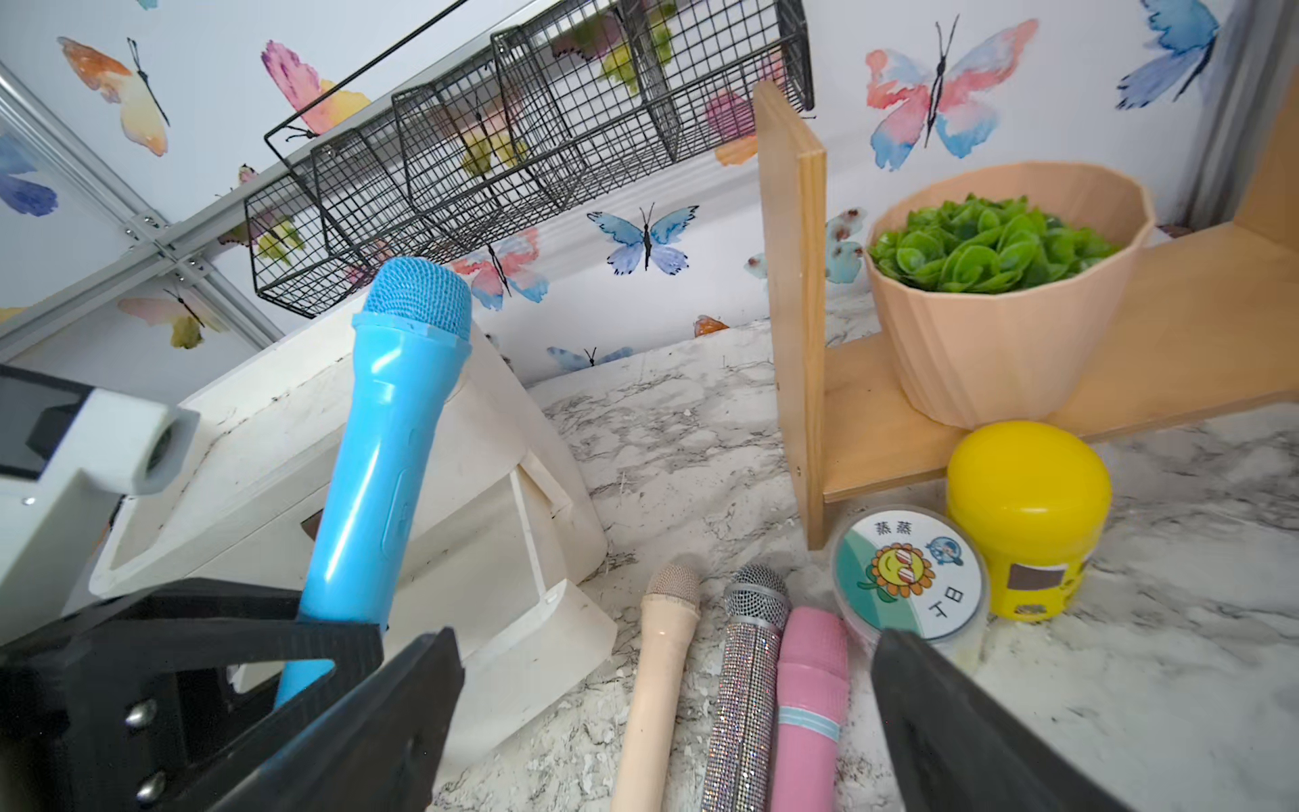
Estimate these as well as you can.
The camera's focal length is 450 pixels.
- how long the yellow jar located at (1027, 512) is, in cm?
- 12.0 cm
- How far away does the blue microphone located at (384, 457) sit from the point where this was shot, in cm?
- 19.0 cm
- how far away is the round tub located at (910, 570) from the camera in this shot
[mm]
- 271 mm
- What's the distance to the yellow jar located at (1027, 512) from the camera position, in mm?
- 242 mm
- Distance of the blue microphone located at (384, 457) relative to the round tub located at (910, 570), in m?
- 0.287 m
